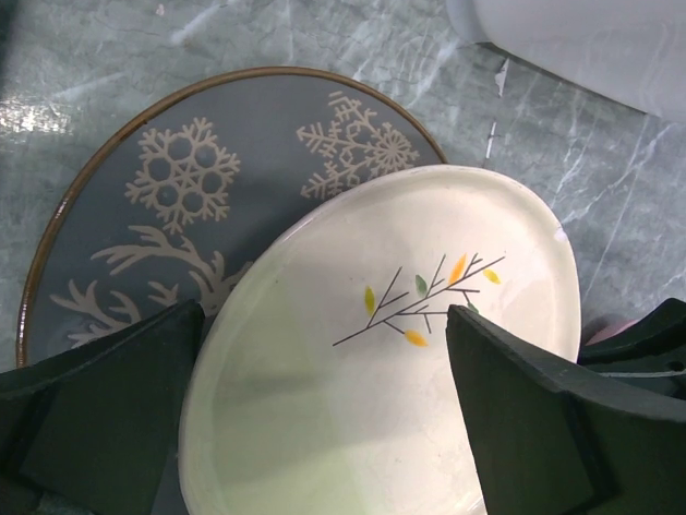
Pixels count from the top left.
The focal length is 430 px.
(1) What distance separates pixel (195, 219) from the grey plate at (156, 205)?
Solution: 1.6 cm
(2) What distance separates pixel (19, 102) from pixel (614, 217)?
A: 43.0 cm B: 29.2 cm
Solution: A
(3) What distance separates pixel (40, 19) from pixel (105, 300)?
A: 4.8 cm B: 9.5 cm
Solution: B
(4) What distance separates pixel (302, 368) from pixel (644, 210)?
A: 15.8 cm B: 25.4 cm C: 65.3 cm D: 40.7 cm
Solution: D
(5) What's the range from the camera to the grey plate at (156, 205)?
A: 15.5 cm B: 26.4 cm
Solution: A
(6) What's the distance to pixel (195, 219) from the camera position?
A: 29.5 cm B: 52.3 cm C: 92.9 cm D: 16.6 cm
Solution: D
